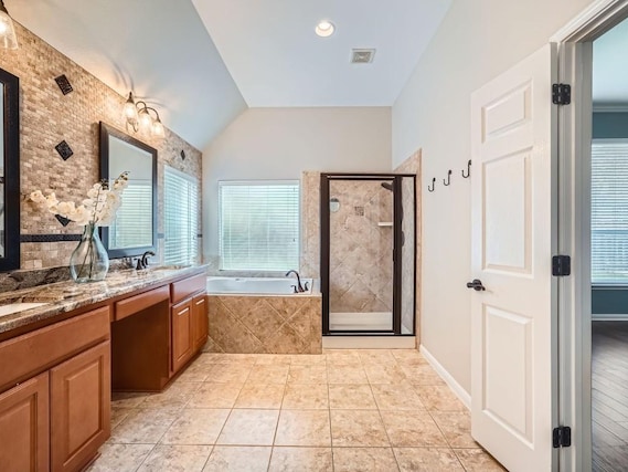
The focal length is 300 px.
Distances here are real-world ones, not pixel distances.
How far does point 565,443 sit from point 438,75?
2.64 m

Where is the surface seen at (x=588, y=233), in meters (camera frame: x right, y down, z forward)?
(1.22, -0.01, 1.34)

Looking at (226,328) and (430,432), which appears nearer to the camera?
(430,432)

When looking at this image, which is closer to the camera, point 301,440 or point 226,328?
point 301,440

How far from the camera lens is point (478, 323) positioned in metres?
1.74

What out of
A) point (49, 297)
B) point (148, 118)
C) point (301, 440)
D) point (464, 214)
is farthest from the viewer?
point (148, 118)

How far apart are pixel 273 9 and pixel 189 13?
0.65 meters

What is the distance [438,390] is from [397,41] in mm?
3077

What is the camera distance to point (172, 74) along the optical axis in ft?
8.86

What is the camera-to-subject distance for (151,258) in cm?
303

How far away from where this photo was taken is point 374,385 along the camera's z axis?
2430mm

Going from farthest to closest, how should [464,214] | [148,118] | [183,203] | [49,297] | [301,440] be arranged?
[183,203] > [148,118] > [464,214] > [301,440] > [49,297]

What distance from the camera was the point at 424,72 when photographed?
295 centimetres

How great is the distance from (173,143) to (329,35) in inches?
81.1

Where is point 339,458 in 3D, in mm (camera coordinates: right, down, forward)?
(138, 1209, 1633)

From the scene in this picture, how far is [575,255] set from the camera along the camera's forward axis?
1315 mm

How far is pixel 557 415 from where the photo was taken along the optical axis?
1335 mm

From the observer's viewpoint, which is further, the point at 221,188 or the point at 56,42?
the point at 221,188

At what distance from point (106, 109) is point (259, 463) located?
8.83 ft

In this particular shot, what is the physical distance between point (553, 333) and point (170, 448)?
2.07 meters

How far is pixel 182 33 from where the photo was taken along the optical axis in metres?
2.41

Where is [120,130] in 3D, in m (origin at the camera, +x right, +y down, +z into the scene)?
(-1.63, -0.88, 2.53)

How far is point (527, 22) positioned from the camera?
5.00 feet
